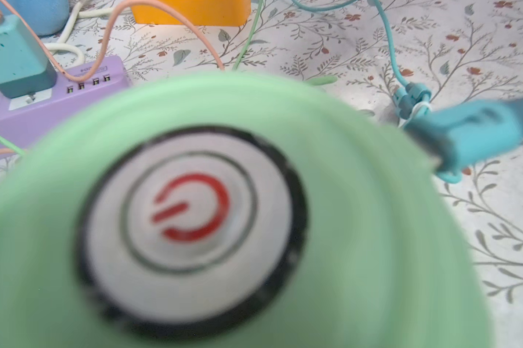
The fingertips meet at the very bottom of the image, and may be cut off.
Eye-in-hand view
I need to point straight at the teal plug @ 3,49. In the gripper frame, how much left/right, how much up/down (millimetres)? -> To line the gripper up with the teal plug @ 3,49 in its own frame, it should move 175 mm left and 99 mm up.
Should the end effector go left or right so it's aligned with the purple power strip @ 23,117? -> From what I can see, left.
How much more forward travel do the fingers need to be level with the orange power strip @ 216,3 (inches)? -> 11.7 in forward.
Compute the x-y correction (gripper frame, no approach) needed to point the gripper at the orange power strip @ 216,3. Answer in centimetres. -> The sideways and vertical offset from the gripper's axis to the orange power strip @ 216,3 is 3.3 cm left and 15.1 cm up.
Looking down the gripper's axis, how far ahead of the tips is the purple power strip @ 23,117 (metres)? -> Close to 0.142 m.
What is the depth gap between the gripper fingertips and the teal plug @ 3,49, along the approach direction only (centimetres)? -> Around 14.3 cm forward.
